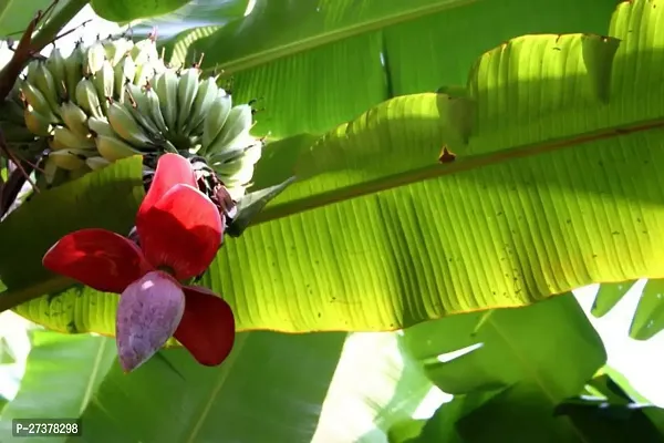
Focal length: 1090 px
(1) The purple petal seen at (147, 317): more than 2.6 m from the lens or not?
Solution: No
(2) Is the red petal seen at (97, 259) further back in the scene than the unripe green banana seen at (186, 96)?
Solution: No
(3) Camera distance of the banana bunch seen at (133, 113)?
Solution: 1.82 m
